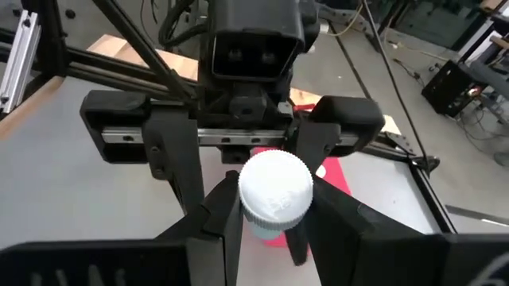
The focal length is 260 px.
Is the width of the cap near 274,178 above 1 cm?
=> Yes
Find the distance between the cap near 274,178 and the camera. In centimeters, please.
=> 9.2 cm
